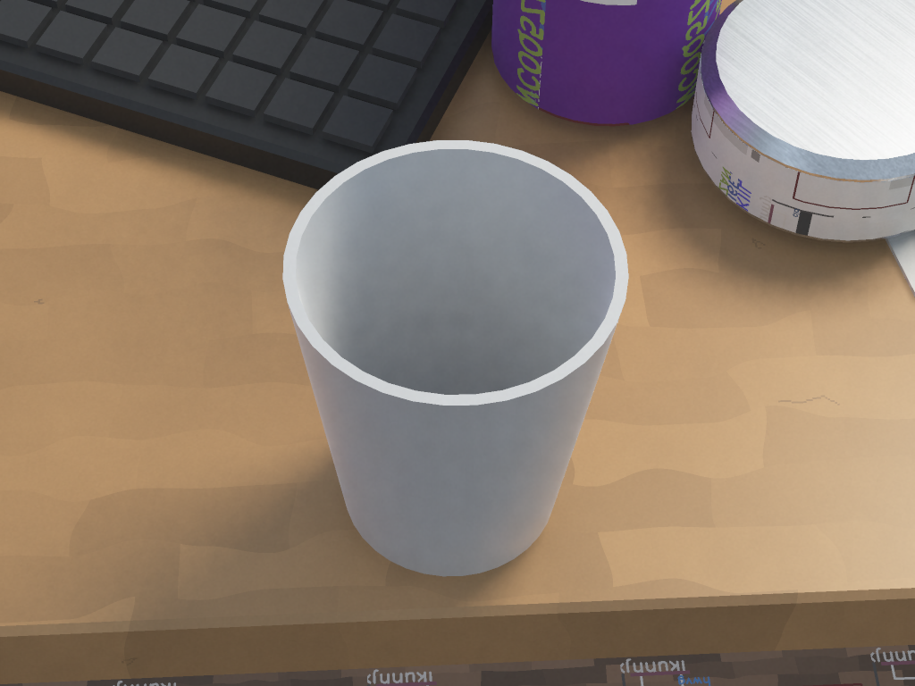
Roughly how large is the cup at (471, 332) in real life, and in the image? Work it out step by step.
Actual size ≈ 11.1 cm
Edges: (417, 143), (533, 543)
Apparent size = √((533 − 417)² + (543 − 143)²) = 416 px
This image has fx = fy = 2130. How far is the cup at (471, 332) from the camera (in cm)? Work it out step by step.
Distance = focal length × actual size / apparent size = 2130 × 11.1 / 416 = 56.8 cm
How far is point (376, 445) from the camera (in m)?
0.502
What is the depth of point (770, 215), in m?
0.621
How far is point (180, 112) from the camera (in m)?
0.636
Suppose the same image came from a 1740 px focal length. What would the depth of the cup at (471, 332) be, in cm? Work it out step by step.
Distance = focal length × actual size / apparent size = 1740 × 11.1 / 416 = 46.4 cm
